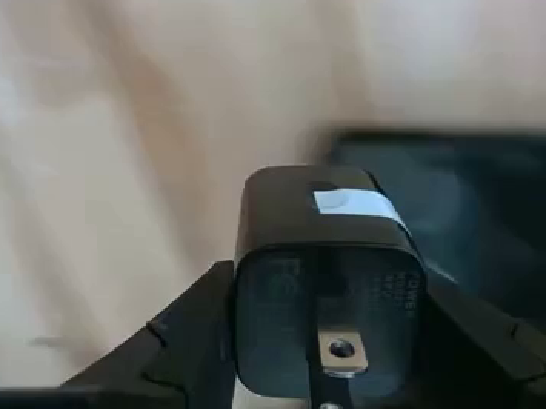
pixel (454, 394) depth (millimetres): 81
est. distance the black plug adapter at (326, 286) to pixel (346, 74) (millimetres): 116
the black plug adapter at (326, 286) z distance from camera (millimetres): 88
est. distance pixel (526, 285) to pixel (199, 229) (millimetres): 143
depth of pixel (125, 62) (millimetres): 179
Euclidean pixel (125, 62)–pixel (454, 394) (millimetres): 152
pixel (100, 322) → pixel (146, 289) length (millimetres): 25
